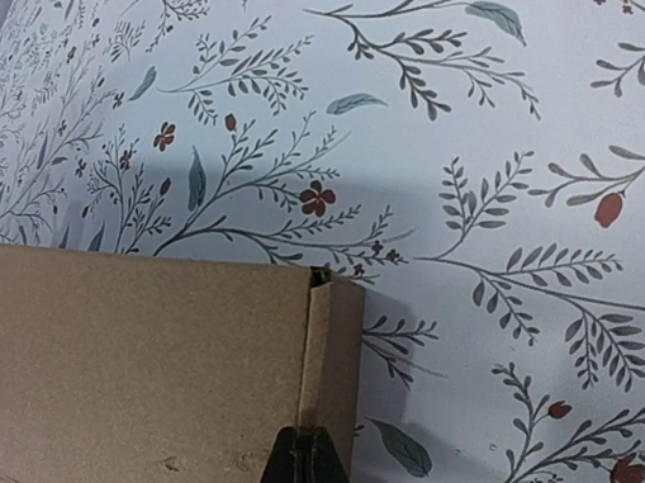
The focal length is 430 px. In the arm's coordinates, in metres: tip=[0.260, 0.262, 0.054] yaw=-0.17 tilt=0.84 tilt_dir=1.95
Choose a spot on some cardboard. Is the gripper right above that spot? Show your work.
Cardboard: pixel (121, 392)
Going straight down, the gripper lands at: (303, 444)
Error right in the picture ≈ -0.060 m
Error up in the picture ≈ 0.008 m
Picture right, in the arm's axes = (cos(yaw), sin(yaw)) = (cos(-0.17), sin(-0.17)) = (0.986, -0.169)
Picture up, in the arm's axes = (-sin(yaw), cos(yaw)) = (0.169, 0.986)
Move = error right × picture right + error up × picture up = -0.060 × (0.986, -0.169) + 0.008 × (0.169, 0.986) = (-0.058, 0.018) m
Target = tip + move = (0.260, 0.262) + (-0.058, 0.018) = (0.202, 0.280) m
Length of the move = √((-0.058)² + 0.018²) = 0.061 m
Lined up (within 0.02 m)? 0.061 ≥ 0.02, so no
